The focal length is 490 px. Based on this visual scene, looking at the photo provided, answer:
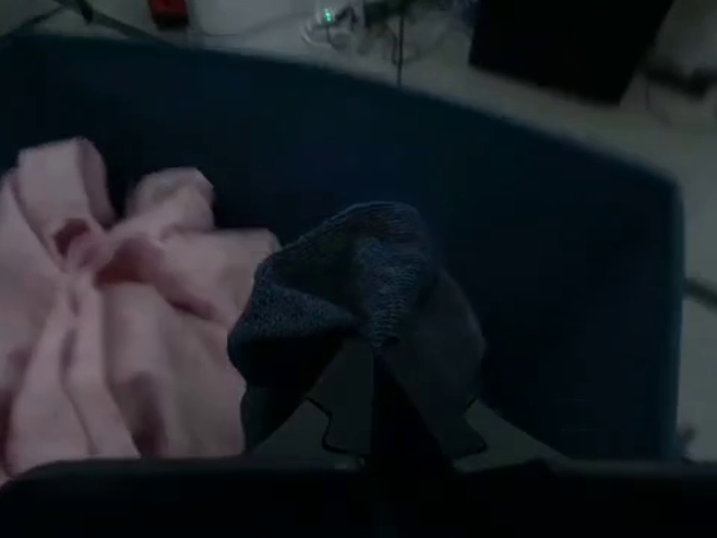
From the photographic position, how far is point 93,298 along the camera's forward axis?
0.21 meters

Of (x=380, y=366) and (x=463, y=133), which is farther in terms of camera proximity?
(x=463, y=133)

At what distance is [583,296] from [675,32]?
247.0 centimetres

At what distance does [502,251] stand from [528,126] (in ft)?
0.25

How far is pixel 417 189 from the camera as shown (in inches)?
11.22

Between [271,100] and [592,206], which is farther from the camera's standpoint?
[271,100]

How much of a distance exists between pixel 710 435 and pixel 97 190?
132.1 cm

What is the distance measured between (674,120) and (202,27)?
211.2 centimetres

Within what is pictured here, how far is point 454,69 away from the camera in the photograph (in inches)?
81.84

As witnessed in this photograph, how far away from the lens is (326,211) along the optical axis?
1.053 feet

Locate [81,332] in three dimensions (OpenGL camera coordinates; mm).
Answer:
(-119, -27, -199)

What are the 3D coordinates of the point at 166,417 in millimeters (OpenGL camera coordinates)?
(-85, -66, -208)

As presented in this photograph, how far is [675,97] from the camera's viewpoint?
6.450 feet

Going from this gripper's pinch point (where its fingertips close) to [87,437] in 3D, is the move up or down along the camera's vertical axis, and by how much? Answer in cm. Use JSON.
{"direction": "down", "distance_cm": 4.9}

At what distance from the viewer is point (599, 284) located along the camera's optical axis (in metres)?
0.25

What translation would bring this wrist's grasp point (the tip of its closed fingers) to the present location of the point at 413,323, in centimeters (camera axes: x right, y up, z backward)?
(1.0, 0.7, -0.2)

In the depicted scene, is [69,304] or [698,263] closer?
[69,304]

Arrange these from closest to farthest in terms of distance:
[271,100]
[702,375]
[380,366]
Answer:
[380,366] < [271,100] < [702,375]

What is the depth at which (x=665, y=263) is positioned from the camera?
7.92 inches

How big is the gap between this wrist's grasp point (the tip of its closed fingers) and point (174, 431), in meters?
0.14

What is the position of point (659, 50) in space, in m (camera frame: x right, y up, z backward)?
(1.244, 0.908, -2.093)

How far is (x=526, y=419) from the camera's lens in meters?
0.28

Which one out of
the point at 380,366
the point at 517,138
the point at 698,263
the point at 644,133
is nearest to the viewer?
the point at 380,366

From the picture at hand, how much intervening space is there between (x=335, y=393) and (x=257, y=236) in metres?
0.26

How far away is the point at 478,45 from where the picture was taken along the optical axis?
6.466 ft

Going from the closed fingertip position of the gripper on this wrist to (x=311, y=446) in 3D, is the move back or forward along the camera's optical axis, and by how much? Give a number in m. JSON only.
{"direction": "back", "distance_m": 0.050}
